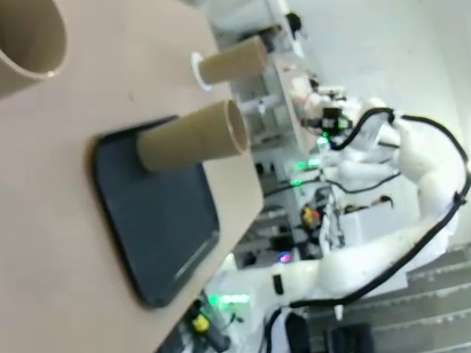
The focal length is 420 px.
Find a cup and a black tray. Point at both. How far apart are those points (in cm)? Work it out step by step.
Cup: pixel (212, 133), depth ≈ 56.6 cm
Black tray: pixel (161, 213), depth ≈ 65.7 cm
Difference in the image plane ≈ 13.4 cm
Depth difference = 65.7 − 56.6 = 9.1 cm
Distance = √(difference in the image plane² + depth difference²) = √(13.4² + 9.1²) = 16.2 cm
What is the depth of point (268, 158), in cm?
264.6
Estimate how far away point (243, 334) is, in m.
1.11
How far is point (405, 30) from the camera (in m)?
3.98
